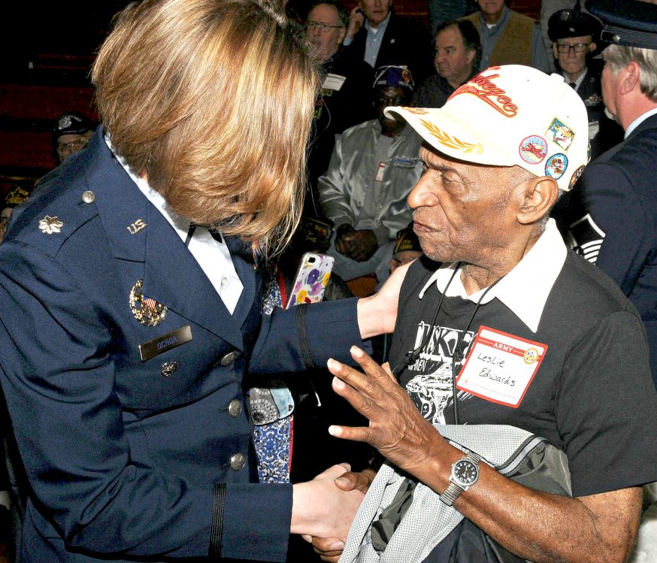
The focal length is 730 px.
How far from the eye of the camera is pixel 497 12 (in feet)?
19.3

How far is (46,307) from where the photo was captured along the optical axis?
1.26 metres

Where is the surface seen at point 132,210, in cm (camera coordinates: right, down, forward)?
(-38, -14, 142)

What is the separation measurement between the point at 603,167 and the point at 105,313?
1.69 m

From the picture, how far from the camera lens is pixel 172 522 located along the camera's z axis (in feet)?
4.61

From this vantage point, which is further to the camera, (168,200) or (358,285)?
(358,285)

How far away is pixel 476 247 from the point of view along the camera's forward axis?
5.28 ft

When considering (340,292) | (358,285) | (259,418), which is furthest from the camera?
(358,285)

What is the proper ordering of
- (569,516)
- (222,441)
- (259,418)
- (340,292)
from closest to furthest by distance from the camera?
(569,516) < (222,441) < (259,418) < (340,292)

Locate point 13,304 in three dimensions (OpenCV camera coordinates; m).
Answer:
(-0.55, 0.04, 1.26)

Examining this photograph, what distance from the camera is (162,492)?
4.62 ft

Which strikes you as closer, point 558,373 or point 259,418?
point 558,373

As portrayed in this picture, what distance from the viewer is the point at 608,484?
4.35ft

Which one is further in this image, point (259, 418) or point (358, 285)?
point (358, 285)

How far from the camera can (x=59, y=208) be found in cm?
134

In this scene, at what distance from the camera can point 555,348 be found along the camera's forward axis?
1.44m

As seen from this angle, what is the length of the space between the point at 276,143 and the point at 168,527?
761 mm

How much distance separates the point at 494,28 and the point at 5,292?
5.42 metres

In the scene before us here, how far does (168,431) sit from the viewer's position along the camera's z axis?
1493mm

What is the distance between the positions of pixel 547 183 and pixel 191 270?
2.48 feet

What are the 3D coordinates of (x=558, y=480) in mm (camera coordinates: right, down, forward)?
(432, 374, 1378)

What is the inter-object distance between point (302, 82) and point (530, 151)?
485mm

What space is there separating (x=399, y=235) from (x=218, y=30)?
10.5ft
